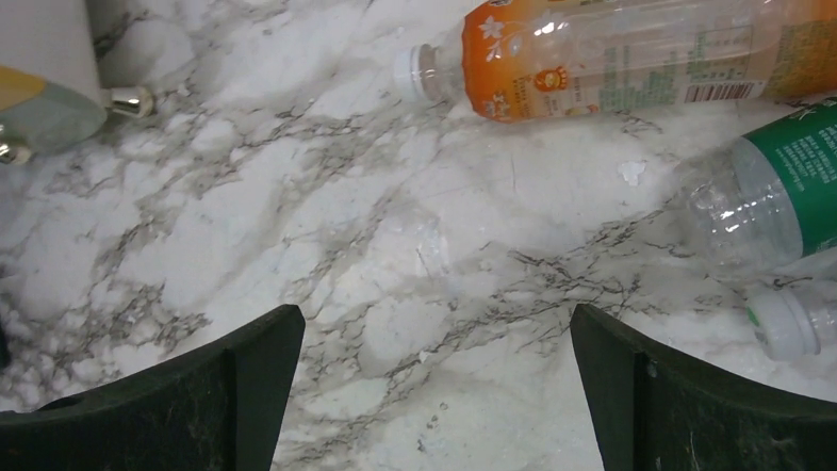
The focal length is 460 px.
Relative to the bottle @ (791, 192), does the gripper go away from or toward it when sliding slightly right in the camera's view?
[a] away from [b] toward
[b]
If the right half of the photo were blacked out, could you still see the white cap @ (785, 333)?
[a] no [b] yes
[a]
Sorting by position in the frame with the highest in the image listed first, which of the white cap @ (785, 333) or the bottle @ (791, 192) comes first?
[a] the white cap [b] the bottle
[b]
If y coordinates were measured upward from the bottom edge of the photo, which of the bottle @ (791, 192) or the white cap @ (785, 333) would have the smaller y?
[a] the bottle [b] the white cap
[b]
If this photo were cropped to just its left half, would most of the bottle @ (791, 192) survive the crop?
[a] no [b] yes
[a]
